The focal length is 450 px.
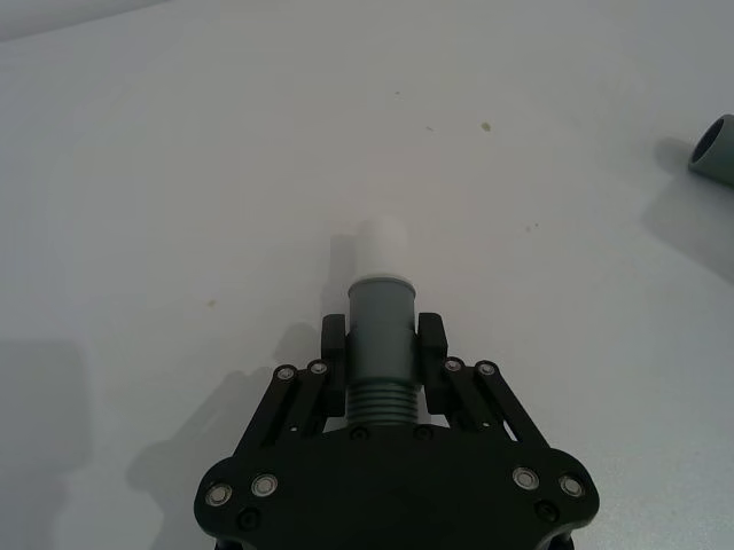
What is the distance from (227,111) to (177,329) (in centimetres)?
8.9

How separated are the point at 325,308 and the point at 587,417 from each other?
3.71 inches

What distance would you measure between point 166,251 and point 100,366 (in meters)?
0.040

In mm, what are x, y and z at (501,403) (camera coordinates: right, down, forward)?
(39, 36, 128)

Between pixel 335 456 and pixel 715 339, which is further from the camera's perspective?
pixel 715 339

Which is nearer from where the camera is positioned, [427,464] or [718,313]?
[427,464]

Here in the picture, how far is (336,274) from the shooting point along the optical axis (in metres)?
0.153

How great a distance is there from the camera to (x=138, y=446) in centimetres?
11.9

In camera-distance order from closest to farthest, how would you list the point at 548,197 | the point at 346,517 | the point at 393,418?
1. the point at 346,517
2. the point at 393,418
3. the point at 548,197

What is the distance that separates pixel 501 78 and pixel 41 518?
0.238m

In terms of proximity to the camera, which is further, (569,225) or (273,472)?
(569,225)

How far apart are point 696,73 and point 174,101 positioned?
27.9cm

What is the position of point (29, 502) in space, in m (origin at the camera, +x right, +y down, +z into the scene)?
(-0.082, 0.055, 0.109)

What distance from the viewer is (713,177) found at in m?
0.217

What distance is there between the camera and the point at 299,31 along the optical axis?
0.203 meters

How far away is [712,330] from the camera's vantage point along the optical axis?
176 millimetres

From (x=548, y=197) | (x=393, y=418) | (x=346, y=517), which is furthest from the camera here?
(x=548, y=197)

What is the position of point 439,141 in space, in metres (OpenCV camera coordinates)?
(0.031, -0.057, 0.190)

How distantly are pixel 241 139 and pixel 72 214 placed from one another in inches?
2.47

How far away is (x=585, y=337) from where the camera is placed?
162 millimetres

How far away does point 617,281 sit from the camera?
0.579 ft

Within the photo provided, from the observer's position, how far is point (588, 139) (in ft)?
0.697

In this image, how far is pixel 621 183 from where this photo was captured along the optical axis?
0.203 metres
